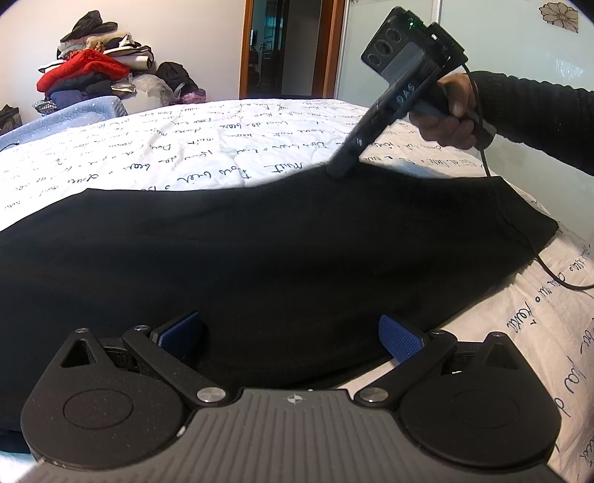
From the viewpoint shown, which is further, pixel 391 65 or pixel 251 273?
pixel 391 65

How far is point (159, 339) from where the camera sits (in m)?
0.094

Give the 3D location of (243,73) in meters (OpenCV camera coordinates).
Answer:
(-0.452, -1.588, 2.109)

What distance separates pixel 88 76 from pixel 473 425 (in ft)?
6.797

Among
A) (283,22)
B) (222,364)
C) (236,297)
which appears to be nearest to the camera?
(222,364)

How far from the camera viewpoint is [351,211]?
22.6 cm

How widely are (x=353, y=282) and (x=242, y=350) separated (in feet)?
0.262

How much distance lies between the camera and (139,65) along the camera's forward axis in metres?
1.463

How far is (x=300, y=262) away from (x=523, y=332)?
0.552 ft

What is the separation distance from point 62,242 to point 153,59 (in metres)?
2.323

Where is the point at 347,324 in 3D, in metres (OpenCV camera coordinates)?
(0.029, 0.041, 0.145)

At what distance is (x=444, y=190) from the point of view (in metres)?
0.273

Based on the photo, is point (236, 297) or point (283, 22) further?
point (283, 22)

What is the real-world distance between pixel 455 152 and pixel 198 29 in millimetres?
2365

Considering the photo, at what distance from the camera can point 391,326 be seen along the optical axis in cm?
12.2

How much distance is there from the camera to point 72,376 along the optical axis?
0.168 ft

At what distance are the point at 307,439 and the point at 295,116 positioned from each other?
54.7cm

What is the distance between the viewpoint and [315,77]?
2.341 metres

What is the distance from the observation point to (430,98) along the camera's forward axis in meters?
0.201

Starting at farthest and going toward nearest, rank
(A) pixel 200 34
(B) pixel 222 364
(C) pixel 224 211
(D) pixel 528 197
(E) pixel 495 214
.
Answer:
(A) pixel 200 34, (D) pixel 528 197, (E) pixel 495 214, (C) pixel 224 211, (B) pixel 222 364

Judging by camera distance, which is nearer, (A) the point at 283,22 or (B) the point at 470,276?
(B) the point at 470,276

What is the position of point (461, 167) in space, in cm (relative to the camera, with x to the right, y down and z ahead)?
(27.3, -13.4, 37.8)

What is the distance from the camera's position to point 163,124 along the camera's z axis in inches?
17.21
